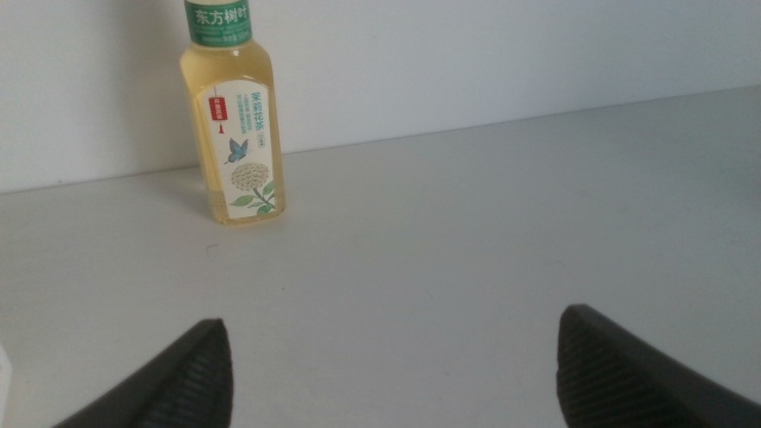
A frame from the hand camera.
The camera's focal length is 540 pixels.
Does aligning the hand with the bottle involve moving right? True or false? -> false
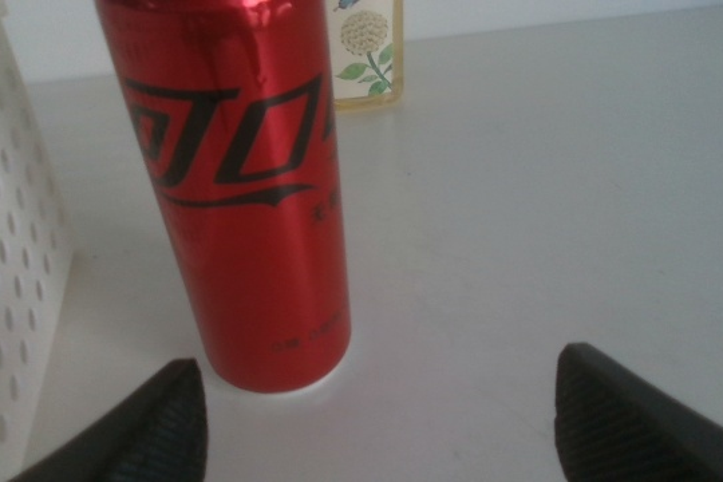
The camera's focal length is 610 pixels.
Does aligning the hand with the can near (249, 188) involve moving right? True or false? -> false
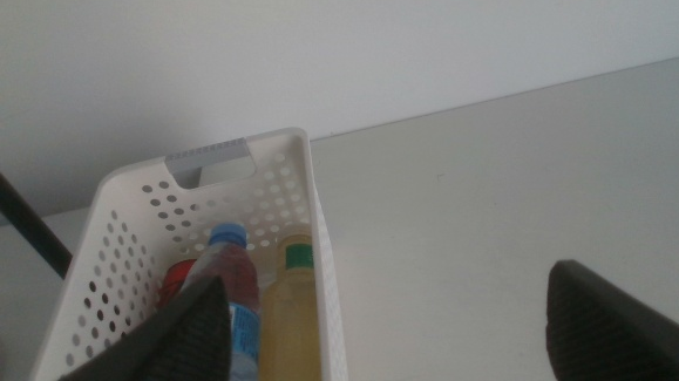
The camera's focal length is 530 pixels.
Does aligning the hand with the yellow tea bottle near (294, 315) involve moving right? True or false? -> false
